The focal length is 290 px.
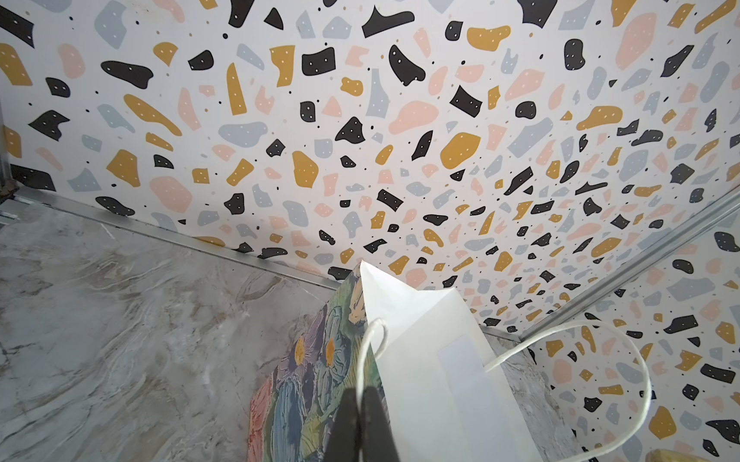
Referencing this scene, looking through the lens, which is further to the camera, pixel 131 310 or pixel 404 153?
pixel 404 153

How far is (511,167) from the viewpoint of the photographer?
0.53 metres

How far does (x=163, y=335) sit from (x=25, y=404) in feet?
0.40

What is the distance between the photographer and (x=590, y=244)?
27.74 inches

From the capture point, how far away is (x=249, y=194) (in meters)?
0.47

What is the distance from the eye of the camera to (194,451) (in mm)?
295

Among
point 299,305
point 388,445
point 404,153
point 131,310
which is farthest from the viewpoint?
point 299,305

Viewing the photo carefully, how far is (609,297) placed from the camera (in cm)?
80.4

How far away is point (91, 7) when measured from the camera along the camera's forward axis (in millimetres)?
296

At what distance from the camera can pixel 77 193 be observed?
41.3 cm

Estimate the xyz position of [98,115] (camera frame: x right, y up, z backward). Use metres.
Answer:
(-0.344, 0.136, -0.356)

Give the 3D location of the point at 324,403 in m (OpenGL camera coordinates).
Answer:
(-0.030, -0.106, -0.186)

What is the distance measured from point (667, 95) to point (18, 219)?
3.151 feet

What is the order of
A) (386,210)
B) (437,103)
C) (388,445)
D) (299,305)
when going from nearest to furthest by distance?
(388,445) < (437,103) < (299,305) < (386,210)

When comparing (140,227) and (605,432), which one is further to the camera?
(605,432)

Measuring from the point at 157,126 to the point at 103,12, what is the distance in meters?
0.12

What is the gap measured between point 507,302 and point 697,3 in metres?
0.61

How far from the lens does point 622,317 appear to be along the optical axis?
2.522ft

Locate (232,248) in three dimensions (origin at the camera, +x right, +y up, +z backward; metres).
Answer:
(-0.257, -0.031, -0.526)

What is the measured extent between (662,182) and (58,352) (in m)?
1.01

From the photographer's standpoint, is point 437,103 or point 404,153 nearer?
point 437,103

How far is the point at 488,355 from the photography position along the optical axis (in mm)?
232

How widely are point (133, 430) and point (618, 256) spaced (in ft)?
3.27
